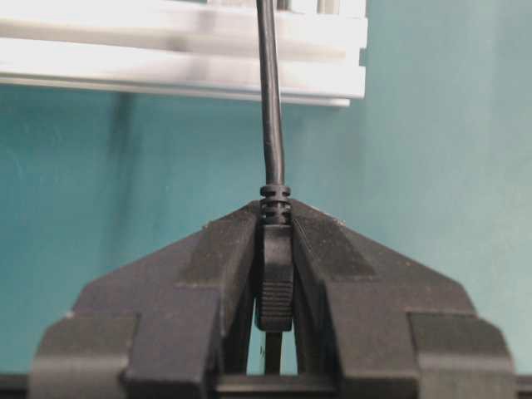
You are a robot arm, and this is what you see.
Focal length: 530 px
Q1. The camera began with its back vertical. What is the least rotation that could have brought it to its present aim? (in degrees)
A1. 81

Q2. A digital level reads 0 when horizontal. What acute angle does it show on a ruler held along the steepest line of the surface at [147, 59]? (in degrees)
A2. 5

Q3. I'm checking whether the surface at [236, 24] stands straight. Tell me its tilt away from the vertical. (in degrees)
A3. 59

